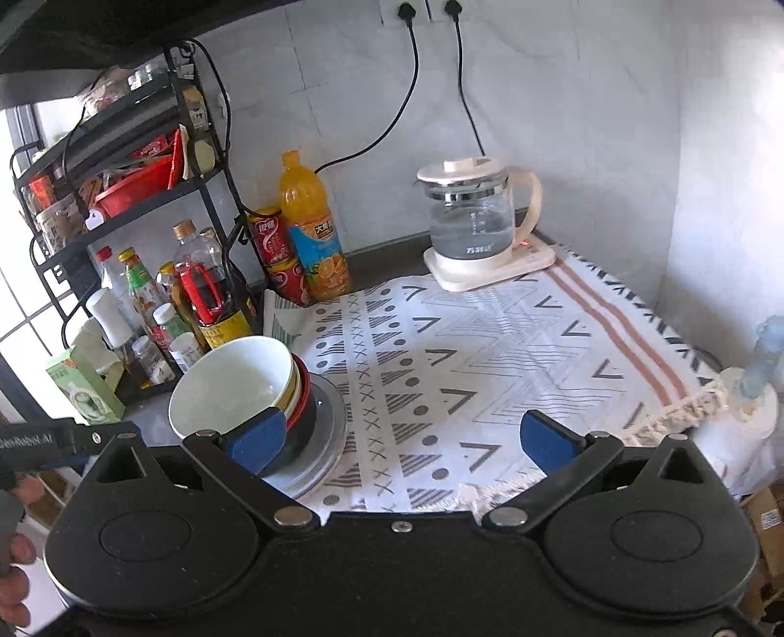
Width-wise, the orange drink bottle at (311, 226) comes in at 8.1 cm.
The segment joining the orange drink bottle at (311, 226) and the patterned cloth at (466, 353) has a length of 32.6 cm.
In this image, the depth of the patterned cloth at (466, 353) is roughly 49.0 cm.
